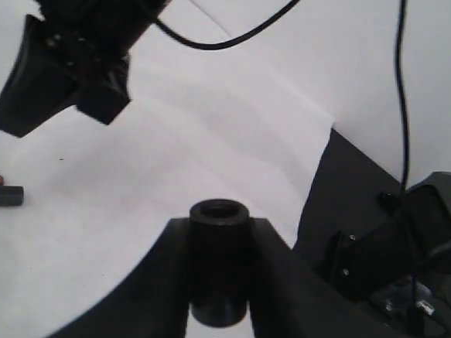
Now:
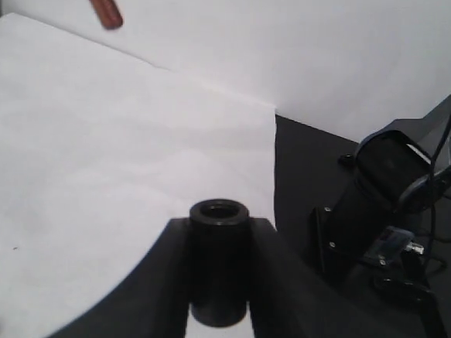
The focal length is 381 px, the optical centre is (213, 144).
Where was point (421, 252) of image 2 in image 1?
[430, 313]
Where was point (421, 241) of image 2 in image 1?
[435, 303]
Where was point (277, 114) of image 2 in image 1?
[333, 128]
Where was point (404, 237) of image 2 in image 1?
[418, 291]
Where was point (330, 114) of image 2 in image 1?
[386, 148]
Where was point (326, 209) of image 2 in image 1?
[351, 236]
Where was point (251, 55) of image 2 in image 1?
[329, 62]
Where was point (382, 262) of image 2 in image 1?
[388, 308]
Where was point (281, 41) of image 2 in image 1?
[365, 59]
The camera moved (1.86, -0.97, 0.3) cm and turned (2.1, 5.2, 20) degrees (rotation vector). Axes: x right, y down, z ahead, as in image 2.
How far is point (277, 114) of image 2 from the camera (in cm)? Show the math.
Same point in image 1: (333, 128)
Lens distortion: small
Corrected for the turn = (333, 128) rotated by (-2.1, -5.2, -20) degrees = (286, 109)
Disparity in x = 286 - 277 = 9 px, too small to triangulate
Estimated depth ~ 79.0 cm
